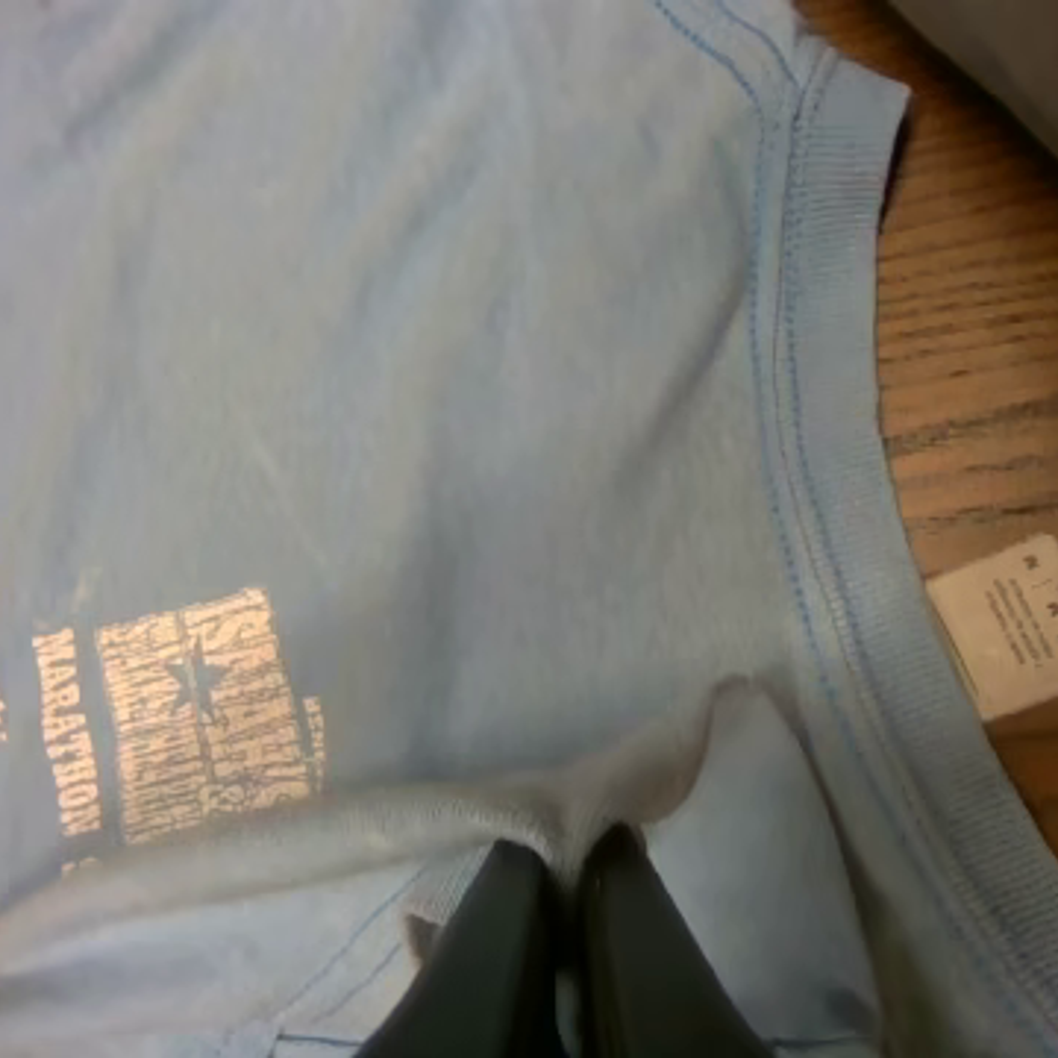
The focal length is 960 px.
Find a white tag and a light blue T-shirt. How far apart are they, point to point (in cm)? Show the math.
White tag: pixel (1033, 650), depth ~ 16.3 cm
Light blue T-shirt: pixel (268, 539), depth ~ 21.7 cm
Offset across the image ~ 14.9 cm
Depth offset = 21.7 - 16.3 = 5.4 cm
Distance = sqrt(offset across the image**2 + depth offset**2) = sqrt(14.9**2 + 5.4**2) = 15.8 cm
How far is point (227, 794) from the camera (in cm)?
21.2
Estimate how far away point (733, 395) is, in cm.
18.5
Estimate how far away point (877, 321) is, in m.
0.179
